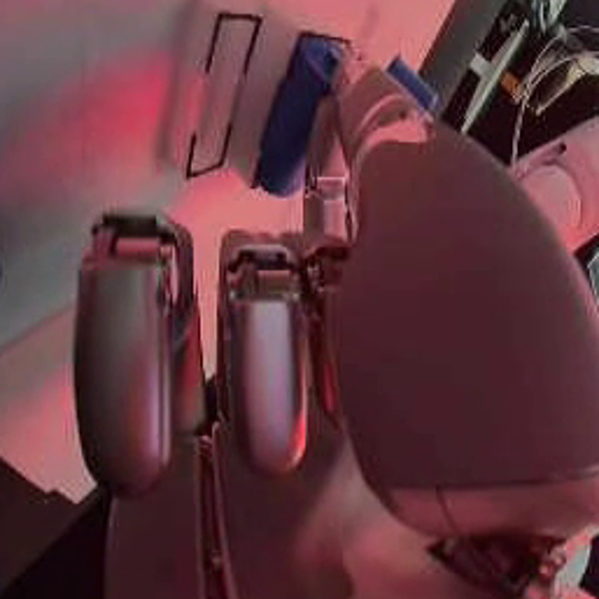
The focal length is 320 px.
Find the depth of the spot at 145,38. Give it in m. approx. 0.077m
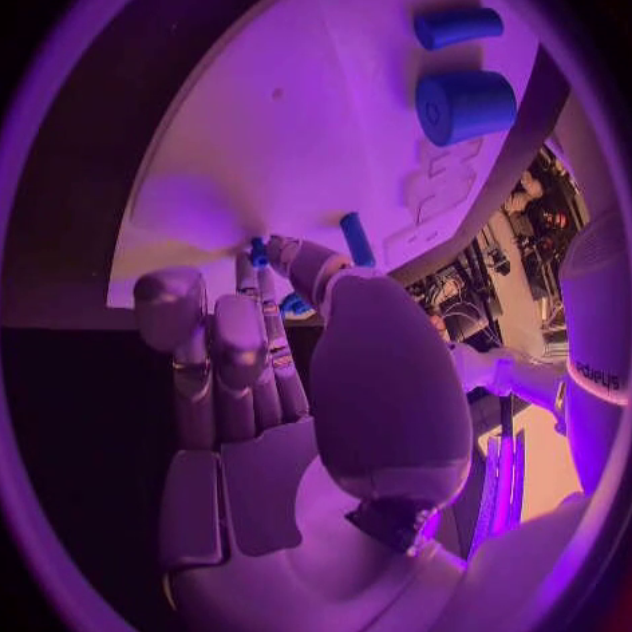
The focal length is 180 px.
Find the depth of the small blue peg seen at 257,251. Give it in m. approx. 0.116m
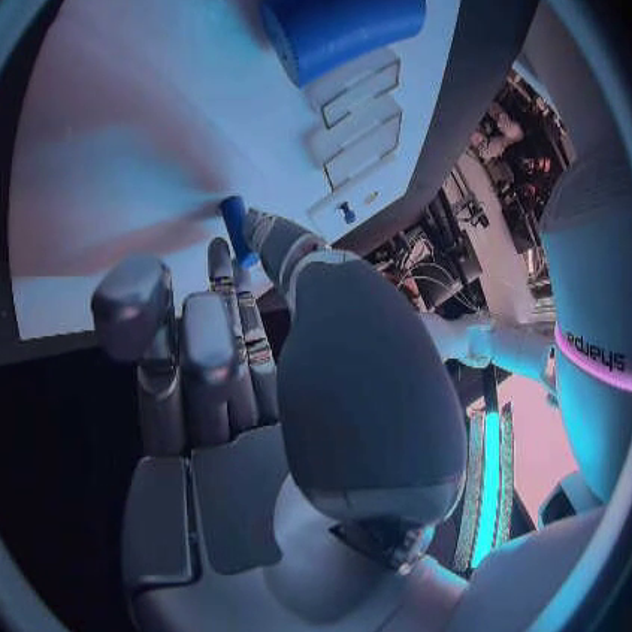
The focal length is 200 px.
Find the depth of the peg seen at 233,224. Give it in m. approx. 0.112m
